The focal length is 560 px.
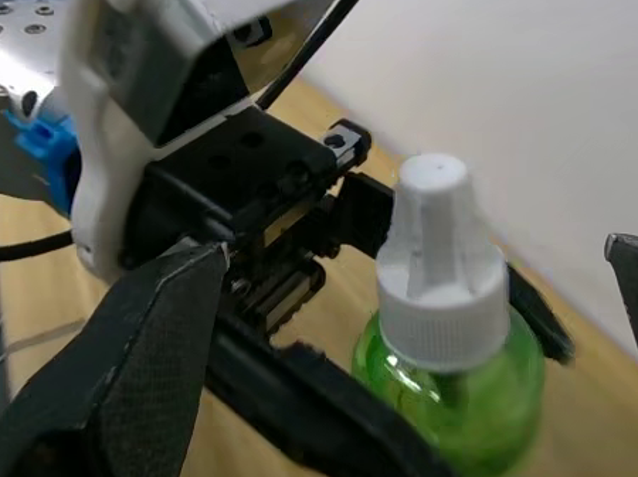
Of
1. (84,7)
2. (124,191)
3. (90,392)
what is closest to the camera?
(90,392)

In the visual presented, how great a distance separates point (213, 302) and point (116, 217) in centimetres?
6.5

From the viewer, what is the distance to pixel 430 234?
112mm

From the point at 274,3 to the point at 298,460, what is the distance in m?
0.088

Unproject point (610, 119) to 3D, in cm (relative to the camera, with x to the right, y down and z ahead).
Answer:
(14.2, -5.8, 25.5)

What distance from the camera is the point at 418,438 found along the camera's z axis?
109 millimetres

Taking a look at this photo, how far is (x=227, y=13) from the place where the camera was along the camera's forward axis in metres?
0.092

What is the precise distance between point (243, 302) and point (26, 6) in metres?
0.129

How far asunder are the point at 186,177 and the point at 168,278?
0.066 metres

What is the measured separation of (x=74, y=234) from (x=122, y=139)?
3.2cm

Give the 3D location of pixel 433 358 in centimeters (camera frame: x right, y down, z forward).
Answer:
(2.5, 2.6, 12.0)

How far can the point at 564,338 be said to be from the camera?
148mm

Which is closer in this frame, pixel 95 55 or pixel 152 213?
pixel 95 55

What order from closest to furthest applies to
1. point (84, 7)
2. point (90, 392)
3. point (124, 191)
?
point (90, 392)
point (84, 7)
point (124, 191)

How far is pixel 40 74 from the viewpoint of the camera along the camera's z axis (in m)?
0.169

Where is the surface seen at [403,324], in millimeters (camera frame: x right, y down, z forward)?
(19, 19, 121)

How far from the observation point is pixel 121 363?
68mm

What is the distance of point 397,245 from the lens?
121mm

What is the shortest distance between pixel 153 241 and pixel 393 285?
67 millimetres

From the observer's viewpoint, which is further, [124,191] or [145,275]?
[124,191]

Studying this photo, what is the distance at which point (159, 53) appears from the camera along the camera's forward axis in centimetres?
9.6

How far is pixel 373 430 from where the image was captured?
10.8cm
